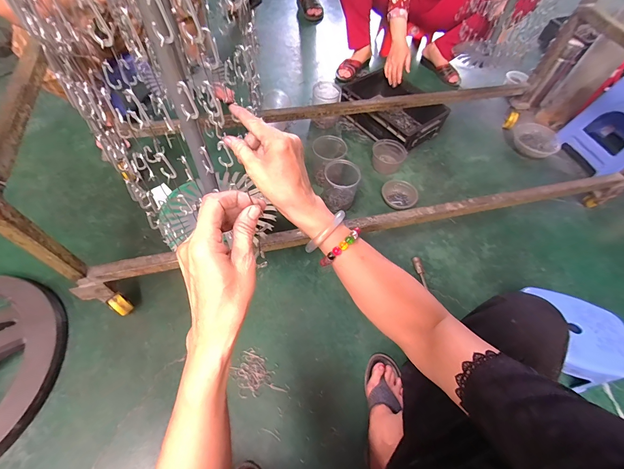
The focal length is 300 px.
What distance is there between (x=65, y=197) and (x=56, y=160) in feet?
0.639

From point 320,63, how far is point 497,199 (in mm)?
1685

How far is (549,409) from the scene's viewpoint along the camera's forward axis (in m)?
0.215

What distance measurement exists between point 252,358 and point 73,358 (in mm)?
406

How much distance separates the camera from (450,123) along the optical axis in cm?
118.0

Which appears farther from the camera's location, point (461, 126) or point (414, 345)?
point (461, 126)

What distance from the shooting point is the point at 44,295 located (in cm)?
76.3

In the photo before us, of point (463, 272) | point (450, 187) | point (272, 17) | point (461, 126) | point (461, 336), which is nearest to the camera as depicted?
point (461, 336)

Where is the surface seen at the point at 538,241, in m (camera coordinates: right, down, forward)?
(0.722, 0.024, 0.955)

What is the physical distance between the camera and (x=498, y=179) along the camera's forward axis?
1140mm

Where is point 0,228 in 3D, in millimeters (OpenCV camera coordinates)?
(-476, -9, 470)

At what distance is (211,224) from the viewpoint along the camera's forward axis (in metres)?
0.242

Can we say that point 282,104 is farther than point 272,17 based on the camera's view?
No

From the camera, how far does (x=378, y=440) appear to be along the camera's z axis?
565mm

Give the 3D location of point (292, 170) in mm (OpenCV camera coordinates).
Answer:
(-21, -67, 324)

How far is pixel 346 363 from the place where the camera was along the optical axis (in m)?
0.720

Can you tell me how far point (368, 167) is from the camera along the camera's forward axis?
1.086 metres

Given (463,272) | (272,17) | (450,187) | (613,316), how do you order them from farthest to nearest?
(272,17) > (450,187) > (463,272) > (613,316)

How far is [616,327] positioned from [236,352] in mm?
864

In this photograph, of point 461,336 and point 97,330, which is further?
point 97,330

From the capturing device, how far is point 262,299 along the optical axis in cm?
80.6

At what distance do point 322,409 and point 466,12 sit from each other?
1158 mm

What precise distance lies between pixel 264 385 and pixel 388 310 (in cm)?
46.5
